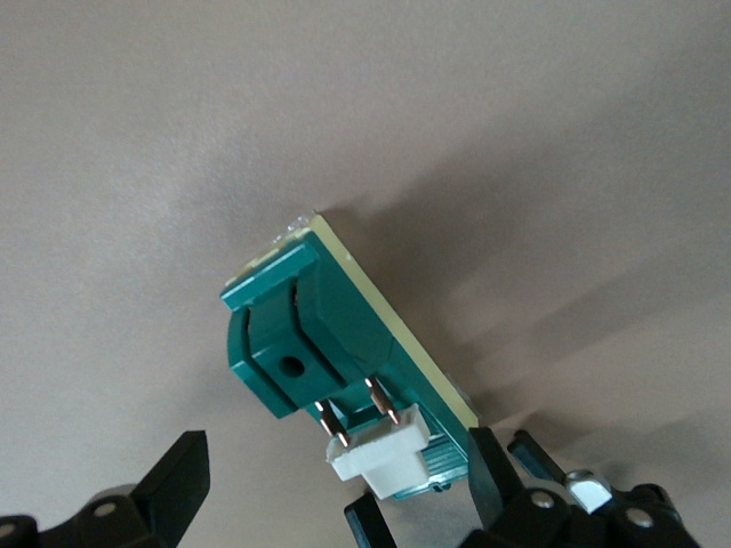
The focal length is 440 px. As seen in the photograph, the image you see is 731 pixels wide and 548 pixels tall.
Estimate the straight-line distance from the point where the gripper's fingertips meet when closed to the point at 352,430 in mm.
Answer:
6

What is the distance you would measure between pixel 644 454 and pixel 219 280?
0.670 feet

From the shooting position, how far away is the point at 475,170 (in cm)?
15.3

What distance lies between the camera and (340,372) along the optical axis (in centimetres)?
14.1

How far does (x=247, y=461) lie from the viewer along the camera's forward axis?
23.4 centimetres

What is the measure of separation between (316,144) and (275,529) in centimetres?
22.3

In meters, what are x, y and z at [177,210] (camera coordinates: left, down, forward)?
(0.075, -0.026, 0.174)

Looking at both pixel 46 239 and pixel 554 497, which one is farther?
pixel 46 239

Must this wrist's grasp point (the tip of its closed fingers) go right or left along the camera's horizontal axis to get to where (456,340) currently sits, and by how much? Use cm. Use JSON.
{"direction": "right", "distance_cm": 4.7}

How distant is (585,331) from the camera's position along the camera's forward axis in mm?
175

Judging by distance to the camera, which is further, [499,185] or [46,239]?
[46,239]

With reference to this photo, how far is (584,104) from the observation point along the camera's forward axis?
0.457 feet

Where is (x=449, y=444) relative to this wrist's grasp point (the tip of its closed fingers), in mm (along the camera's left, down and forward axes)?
(-42, 5, 6)

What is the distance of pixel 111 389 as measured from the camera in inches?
8.78

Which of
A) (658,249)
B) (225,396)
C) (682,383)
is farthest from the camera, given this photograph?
(225,396)

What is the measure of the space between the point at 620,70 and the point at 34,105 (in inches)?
8.00

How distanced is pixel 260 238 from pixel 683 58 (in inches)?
5.97

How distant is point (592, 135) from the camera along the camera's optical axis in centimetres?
14.3

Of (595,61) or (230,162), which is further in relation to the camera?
(230,162)

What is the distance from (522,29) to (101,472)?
0.302 meters

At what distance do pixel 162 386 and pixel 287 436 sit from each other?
0.066 m

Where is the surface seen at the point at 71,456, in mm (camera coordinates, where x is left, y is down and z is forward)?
(170, 103, 251)

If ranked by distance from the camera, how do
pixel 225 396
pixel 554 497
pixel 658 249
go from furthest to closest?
pixel 225 396 → pixel 658 249 → pixel 554 497

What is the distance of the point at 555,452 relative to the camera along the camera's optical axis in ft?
0.672

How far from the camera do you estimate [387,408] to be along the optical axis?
15.4 cm

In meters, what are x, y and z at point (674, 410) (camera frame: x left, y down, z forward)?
(-0.130, 0.057, 0.186)

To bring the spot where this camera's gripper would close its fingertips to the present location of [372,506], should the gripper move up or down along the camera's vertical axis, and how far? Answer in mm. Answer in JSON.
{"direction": "down", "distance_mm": 60}
